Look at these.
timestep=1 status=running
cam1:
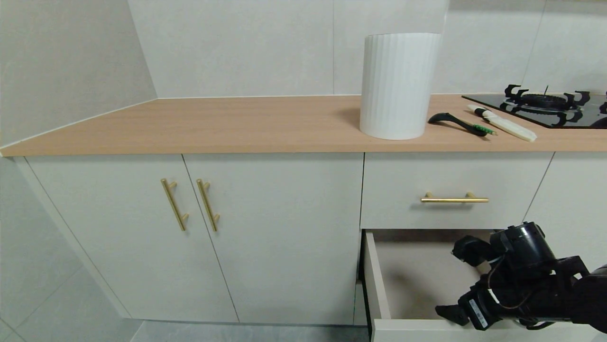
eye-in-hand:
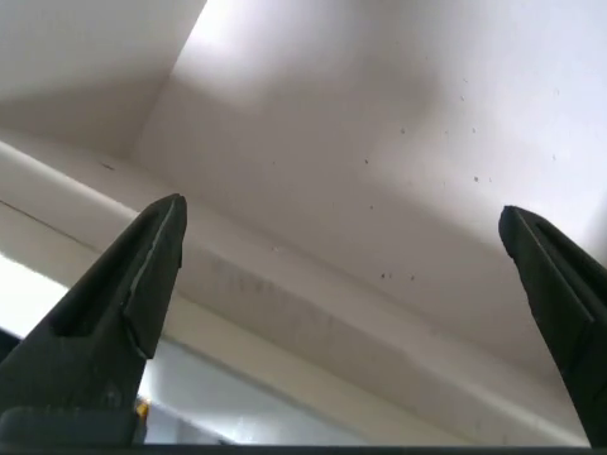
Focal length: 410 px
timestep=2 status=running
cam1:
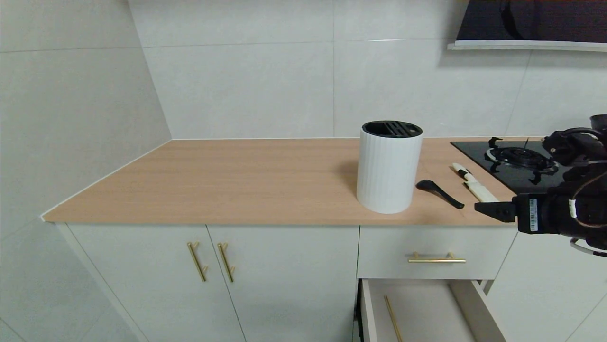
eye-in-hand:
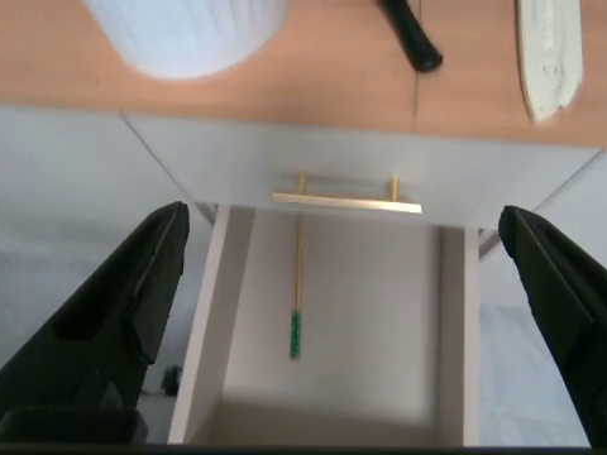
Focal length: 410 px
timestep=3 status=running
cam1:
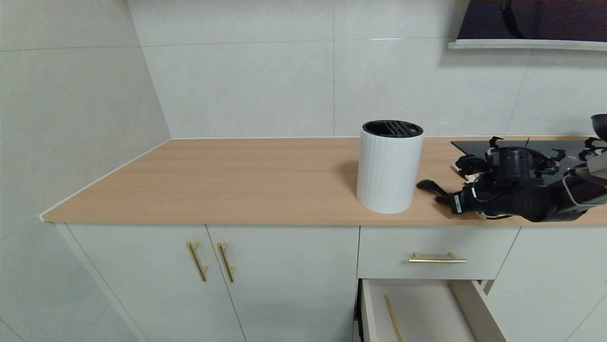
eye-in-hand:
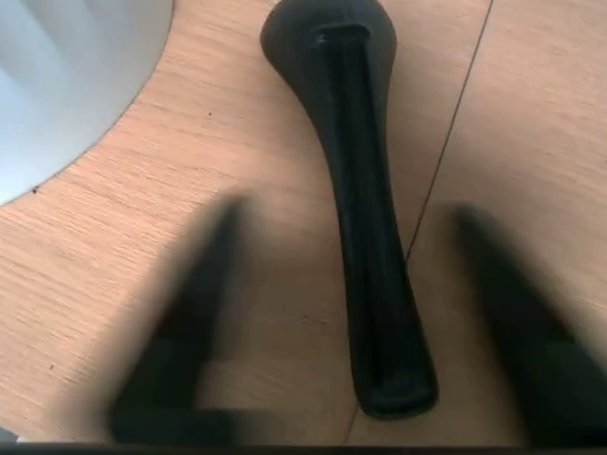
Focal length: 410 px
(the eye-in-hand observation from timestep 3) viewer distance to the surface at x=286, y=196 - 5.9 inches
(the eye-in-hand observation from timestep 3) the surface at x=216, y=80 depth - 6.4 inches
